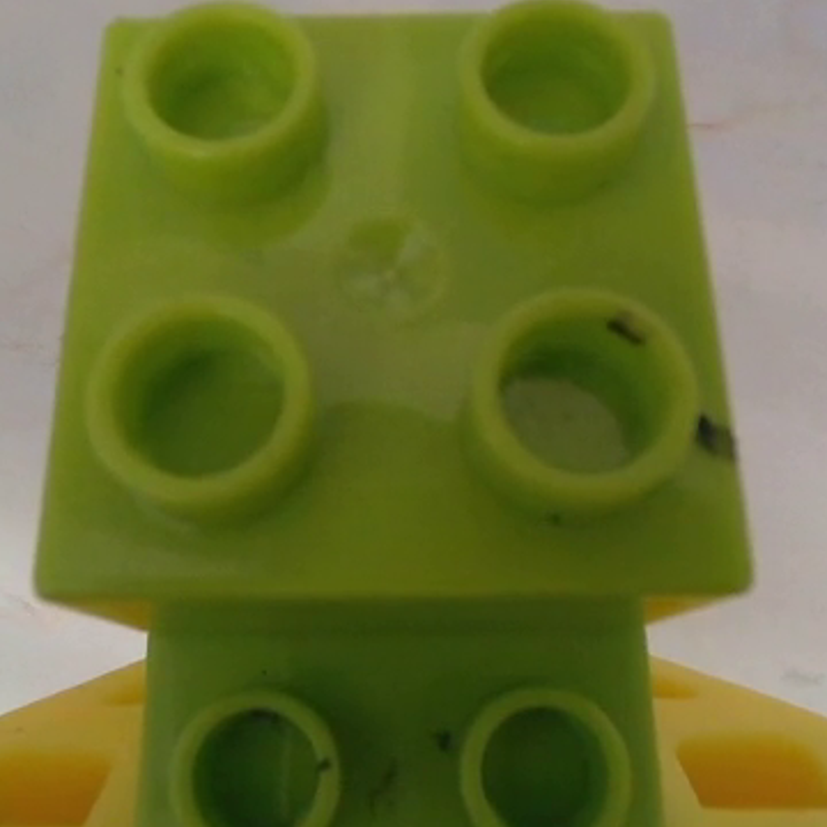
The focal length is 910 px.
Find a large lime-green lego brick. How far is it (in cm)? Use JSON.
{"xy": [393, 260], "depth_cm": 5.8}
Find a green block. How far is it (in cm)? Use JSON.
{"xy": [352, 754], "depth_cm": 5.6}
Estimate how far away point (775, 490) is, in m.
0.159
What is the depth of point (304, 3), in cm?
18.0
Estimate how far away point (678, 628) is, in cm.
15.5
